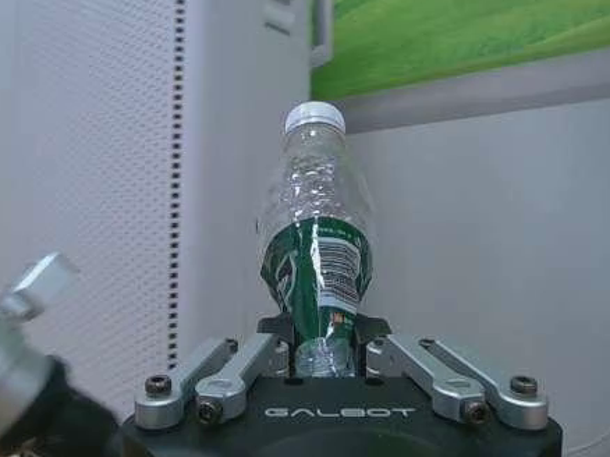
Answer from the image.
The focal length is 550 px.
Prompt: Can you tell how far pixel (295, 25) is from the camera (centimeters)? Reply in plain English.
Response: Maybe 93.2 centimetres.

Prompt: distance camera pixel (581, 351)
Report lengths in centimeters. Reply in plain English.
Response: I'd say 91.0 centimetres.

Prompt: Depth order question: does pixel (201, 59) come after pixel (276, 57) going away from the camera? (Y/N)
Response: N

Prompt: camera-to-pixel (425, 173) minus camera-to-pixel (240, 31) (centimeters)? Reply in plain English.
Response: Around 27.1 centimetres deeper.

